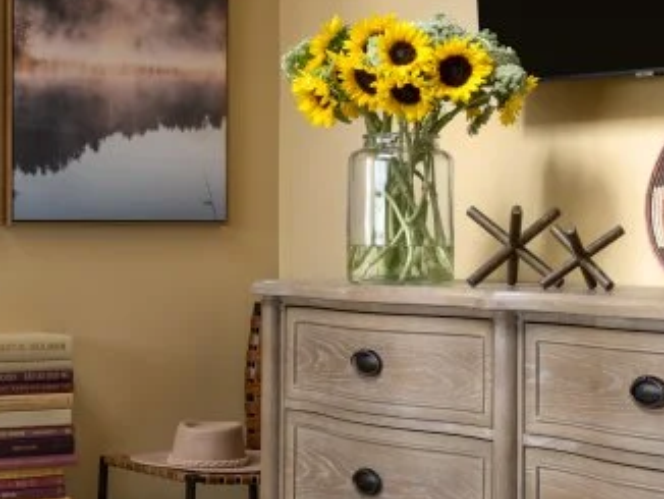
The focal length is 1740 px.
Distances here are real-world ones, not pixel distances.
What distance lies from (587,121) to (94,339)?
4.50 ft

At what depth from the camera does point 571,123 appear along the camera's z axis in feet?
12.1

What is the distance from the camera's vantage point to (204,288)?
444cm

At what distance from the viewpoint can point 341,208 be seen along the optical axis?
434 cm

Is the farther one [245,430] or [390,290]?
[245,430]

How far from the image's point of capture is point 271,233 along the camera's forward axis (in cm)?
456

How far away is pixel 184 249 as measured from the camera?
173 inches

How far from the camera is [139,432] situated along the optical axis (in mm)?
4352

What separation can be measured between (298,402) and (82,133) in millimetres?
1007

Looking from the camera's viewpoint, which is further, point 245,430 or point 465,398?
point 245,430

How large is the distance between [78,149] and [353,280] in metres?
0.94

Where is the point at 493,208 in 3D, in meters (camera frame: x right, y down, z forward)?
(0.36, -0.09, 3.91)

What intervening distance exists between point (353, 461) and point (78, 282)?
42.8 inches

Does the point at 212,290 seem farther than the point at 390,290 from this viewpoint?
Yes

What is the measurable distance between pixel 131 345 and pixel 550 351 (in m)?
1.60

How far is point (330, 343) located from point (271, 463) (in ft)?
1.08

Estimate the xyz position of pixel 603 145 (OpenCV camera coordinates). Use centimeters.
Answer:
(56, -22, 359)

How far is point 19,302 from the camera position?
415cm

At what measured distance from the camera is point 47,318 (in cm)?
419

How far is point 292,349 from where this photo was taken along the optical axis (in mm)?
3598

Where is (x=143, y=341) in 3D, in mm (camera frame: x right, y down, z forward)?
(-470, 228, 4350)
